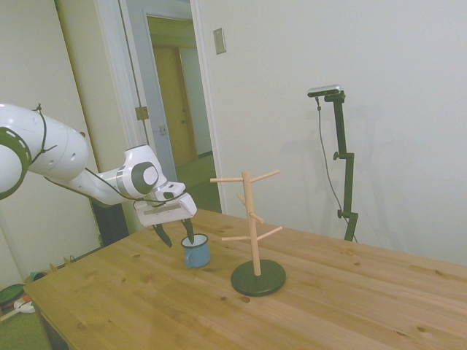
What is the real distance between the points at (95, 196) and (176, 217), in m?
0.241
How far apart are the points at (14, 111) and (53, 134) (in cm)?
6.7
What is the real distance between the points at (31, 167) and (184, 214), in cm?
43.9
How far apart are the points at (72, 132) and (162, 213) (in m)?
0.402
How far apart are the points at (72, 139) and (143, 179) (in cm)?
22.6
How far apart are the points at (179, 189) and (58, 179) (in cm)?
32.9
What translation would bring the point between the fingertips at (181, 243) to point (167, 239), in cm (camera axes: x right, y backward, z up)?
-4.6, -0.1, 1.2
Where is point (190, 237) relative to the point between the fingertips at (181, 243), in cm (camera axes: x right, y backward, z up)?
3.4, 3.4, 2.6
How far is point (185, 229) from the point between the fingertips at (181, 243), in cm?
7.1
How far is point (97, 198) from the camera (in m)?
0.770
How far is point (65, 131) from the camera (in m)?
0.557
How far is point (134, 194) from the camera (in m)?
0.759
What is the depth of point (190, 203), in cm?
87.1
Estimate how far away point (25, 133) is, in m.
0.481
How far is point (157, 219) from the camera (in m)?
0.916
